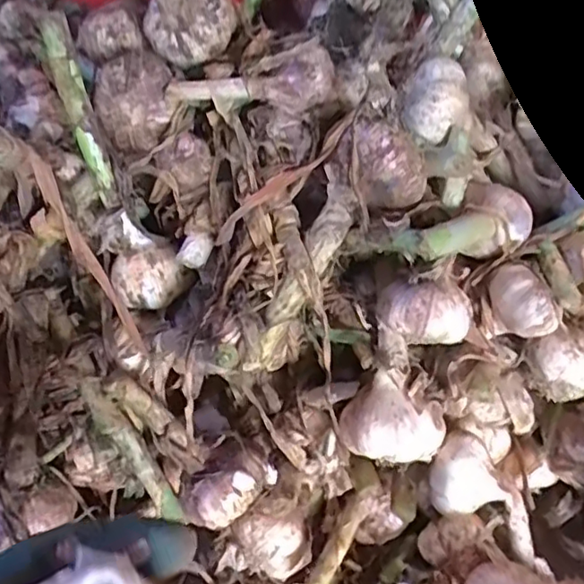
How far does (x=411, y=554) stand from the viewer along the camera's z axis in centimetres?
44.1

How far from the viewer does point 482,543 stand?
0.40 metres

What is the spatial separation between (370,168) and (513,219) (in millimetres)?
103

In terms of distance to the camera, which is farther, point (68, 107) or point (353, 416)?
point (353, 416)

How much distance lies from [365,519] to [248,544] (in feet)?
0.28

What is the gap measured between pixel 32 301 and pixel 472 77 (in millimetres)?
336

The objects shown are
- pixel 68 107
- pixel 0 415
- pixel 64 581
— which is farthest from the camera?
pixel 0 415

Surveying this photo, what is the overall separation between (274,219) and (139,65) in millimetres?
124

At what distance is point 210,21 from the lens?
0.36 metres

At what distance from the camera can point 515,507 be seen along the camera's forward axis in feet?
1.33

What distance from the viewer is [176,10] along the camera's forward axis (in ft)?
1.18

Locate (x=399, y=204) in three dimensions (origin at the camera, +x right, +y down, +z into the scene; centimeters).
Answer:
(6.2, -5.1, 35.0)

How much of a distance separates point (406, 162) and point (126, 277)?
19.2 centimetres

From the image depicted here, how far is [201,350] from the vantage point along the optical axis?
0.33 meters

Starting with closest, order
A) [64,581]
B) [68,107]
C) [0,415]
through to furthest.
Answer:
[64,581], [68,107], [0,415]

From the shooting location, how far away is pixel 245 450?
0.41 meters

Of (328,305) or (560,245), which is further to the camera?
(328,305)

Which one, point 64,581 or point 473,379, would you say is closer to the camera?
point 64,581

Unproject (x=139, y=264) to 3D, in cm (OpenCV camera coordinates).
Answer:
(-10.1, -1.8, 39.7)

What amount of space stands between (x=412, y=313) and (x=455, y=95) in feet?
0.46

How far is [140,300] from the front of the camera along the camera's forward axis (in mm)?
397

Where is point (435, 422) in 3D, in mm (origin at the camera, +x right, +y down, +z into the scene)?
(94, 86, 394)

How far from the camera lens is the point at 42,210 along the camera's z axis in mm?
370
